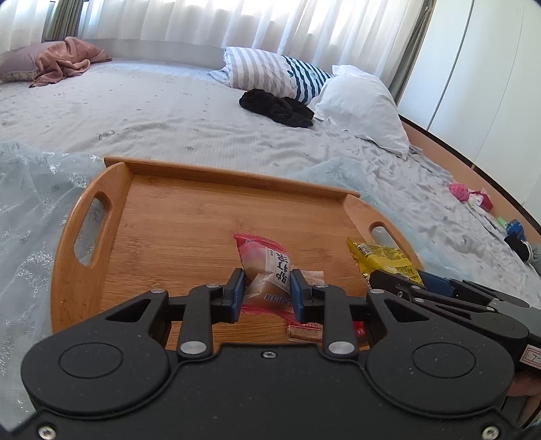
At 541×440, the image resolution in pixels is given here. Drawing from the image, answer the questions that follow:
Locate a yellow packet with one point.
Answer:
(382, 261)

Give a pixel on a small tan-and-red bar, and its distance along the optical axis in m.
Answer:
[304,332], 0.173 m

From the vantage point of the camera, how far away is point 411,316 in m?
0.08

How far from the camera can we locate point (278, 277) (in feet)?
0.46

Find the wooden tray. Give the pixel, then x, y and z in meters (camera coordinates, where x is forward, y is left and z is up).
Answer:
(162, 217), at (0.233, 0.106, -0.004)

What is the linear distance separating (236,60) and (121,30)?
822 mm

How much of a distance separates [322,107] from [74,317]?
1.04m

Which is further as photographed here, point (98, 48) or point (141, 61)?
point (141, 61)

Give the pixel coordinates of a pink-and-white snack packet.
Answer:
[267, 269]

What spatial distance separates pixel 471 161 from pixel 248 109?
1136 millimetres

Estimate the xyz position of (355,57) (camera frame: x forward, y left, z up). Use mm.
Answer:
(1414, -580, 1060)

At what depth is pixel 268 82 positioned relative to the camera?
986mm

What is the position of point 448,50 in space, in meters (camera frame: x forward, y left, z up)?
(0.998, -1.083, 0.986)

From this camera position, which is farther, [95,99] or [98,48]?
[98,48]

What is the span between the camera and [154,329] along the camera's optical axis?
0.231ft

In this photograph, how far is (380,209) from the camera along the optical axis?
0.39 meters

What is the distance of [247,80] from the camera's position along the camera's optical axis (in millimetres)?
945

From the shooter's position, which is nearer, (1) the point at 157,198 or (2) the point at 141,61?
(1) the point at 157,198

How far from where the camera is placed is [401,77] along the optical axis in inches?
57.47

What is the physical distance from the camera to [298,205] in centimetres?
32.9

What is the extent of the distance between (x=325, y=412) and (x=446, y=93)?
5.328ft
